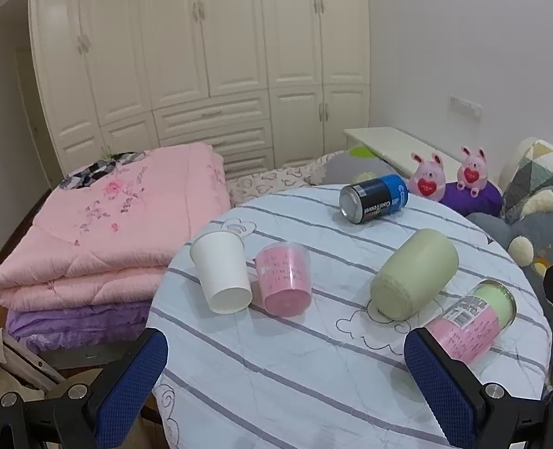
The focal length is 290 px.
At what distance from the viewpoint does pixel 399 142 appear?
5.053ft

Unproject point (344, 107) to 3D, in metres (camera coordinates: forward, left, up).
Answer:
(1.996, -0.506, 0.893)

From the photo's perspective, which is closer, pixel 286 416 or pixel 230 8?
pixel 286 416

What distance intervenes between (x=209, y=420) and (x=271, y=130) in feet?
6.381

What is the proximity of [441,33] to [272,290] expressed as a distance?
1626 mm

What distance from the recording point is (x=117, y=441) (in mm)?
58

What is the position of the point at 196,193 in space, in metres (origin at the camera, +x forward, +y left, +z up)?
(1.026, 0.292, 0.118)

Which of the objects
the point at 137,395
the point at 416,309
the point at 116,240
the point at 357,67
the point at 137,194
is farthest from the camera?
the point at 357,67

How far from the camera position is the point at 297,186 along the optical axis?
4.913ft

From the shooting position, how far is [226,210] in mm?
1039

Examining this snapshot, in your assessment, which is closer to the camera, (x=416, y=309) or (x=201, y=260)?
(x=416, y=309)

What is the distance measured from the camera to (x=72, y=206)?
974mm

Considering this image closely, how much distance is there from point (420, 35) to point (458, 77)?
396mm

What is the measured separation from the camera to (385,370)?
246 millimetres

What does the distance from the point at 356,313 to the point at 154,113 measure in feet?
6.060

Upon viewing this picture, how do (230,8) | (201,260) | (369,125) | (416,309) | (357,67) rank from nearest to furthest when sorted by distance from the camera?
(416,309)
(201,260)
(230,8)
(357,67)
(369,125)

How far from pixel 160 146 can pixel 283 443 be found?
6.362 ft

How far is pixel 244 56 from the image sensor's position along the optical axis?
5.420 feet

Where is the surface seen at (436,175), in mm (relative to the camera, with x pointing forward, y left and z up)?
(712, -448, 146)

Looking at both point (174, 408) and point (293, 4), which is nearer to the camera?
point (174, 408)

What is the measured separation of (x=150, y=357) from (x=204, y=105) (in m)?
1.913

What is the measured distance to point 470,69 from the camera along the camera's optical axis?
39.69 inches

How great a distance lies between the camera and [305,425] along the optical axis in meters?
0.207
